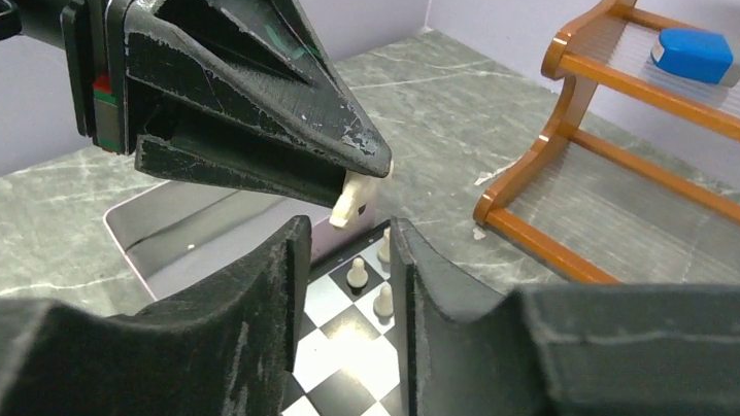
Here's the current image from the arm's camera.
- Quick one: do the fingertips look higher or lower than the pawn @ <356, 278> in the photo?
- higher
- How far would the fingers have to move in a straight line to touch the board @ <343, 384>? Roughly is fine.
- approx. 176 millimeters
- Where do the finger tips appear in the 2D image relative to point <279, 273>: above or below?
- above
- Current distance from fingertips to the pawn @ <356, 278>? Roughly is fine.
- approx. 196 millimeters
